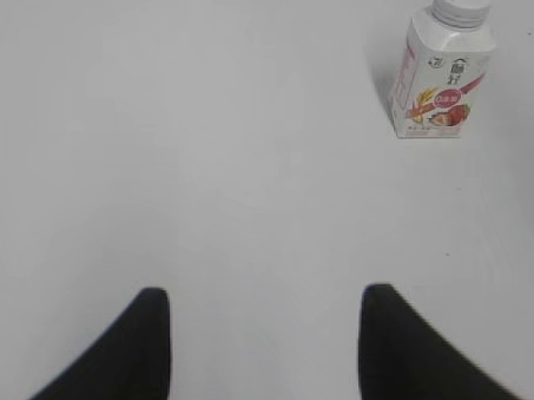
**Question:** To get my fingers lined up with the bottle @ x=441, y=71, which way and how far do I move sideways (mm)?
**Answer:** Looks like 133 mm right.

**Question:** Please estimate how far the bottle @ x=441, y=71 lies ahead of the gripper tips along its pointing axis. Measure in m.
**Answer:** The bottle @ x=441, y=71: 0.322 m.

